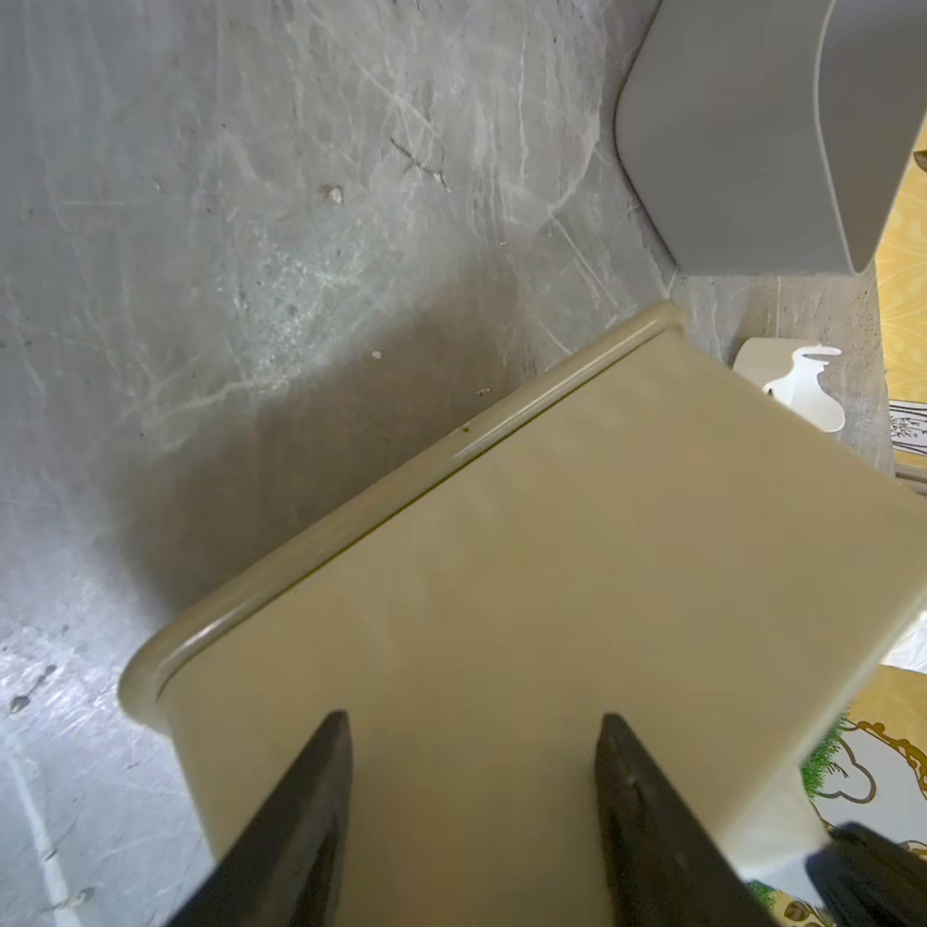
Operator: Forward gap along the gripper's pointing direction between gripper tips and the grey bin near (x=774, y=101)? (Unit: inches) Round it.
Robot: The grey bin near (x=774, y=101): 6 inches.
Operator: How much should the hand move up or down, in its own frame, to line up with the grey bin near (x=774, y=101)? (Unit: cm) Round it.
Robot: You'd move 11 centimeters up.
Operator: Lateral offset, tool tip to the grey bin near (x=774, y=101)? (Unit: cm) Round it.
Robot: My estimate is 11 centimeters right.
